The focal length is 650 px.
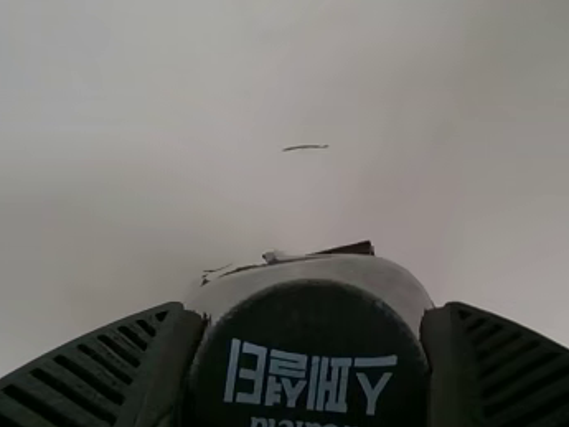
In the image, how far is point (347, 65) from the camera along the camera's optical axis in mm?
352

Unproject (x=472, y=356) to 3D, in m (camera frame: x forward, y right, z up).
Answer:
(0.102, 0.031, -0.023)

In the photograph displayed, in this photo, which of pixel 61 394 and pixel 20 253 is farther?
pixel 20 253

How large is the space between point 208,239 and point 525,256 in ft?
0.529

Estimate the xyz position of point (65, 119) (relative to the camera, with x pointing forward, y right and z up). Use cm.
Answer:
(34.3, -11.0, 4.7)

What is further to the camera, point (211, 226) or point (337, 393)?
point (211, 226)

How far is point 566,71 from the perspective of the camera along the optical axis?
35.2 cm

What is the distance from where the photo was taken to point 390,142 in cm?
33.9

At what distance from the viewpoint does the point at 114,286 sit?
0.318 metres

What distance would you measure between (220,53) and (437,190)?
136 millimetres

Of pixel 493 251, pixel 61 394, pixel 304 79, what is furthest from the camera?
pixel 304 79

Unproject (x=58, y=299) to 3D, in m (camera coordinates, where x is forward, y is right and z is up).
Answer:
(0.316, -0.106, -0.041)

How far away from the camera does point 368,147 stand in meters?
0.338

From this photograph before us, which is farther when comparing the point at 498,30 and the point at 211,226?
the point at 498,30

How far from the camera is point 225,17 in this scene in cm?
36.0

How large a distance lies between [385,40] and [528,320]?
16.9 centimetres

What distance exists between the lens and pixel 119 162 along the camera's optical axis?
1.103 feet

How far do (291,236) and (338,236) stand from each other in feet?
0.079

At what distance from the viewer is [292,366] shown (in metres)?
0.103

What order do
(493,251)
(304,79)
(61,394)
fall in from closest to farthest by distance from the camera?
(61,394)
(493,251)
(304,79)

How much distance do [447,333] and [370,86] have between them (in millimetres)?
256

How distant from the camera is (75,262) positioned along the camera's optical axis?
321 mm

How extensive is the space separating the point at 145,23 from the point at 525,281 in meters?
0.241
